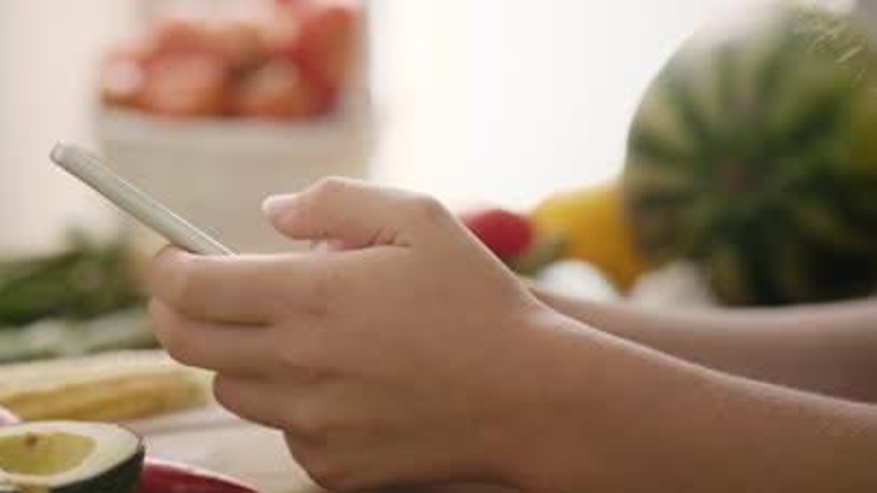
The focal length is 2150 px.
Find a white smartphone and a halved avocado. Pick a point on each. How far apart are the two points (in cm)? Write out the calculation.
White smartphone: pixel (134, 201), depth ≈ 87.5 cm
Halved avocado: pixel (49, 478), depth ≈ 82.7 cm
Offset across the image ≈ 11.2 cm
Depth offset = 87.5 - 82.7 = 4.8 cm
Straight-line distance = √(offset across the image² + depth offset²) = √(11.2² + 4.8²) = 12.2 cm
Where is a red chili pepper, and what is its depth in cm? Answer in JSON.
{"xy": [186, 485], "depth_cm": 92.4}
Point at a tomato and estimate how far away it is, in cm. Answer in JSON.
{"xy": [186, 86], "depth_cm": 175.7}
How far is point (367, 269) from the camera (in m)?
0.856
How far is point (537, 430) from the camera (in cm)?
86.1
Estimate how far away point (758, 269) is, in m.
1.356
